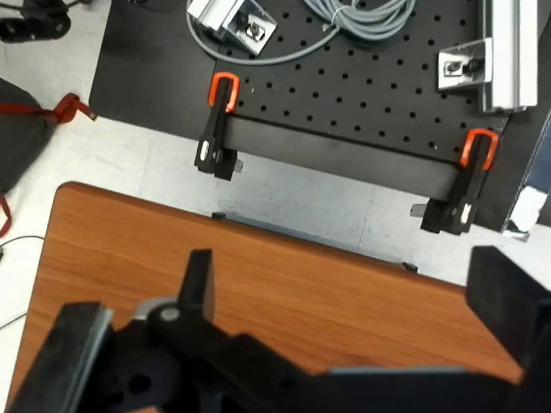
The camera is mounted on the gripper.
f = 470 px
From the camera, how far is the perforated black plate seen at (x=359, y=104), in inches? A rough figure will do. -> 19
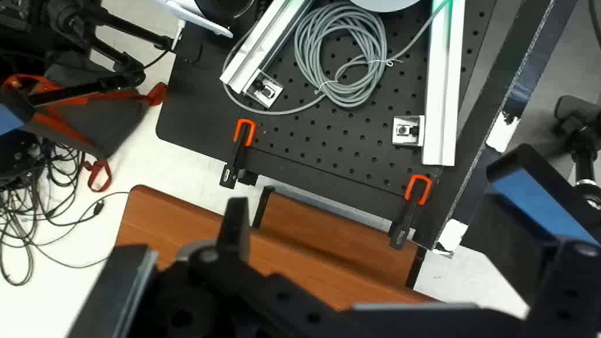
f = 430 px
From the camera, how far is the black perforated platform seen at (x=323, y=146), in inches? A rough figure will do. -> 25
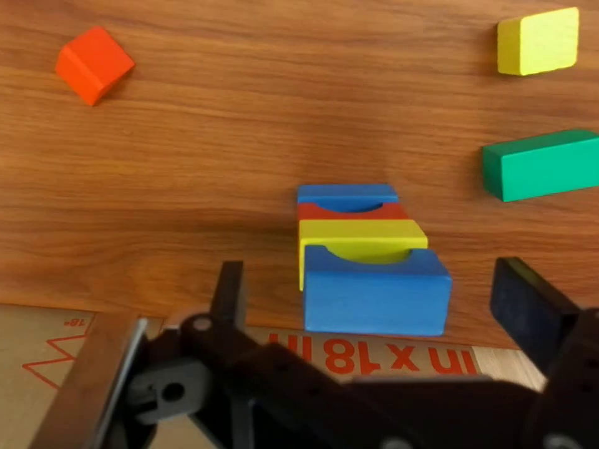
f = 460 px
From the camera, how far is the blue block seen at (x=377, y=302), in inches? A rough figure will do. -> 8
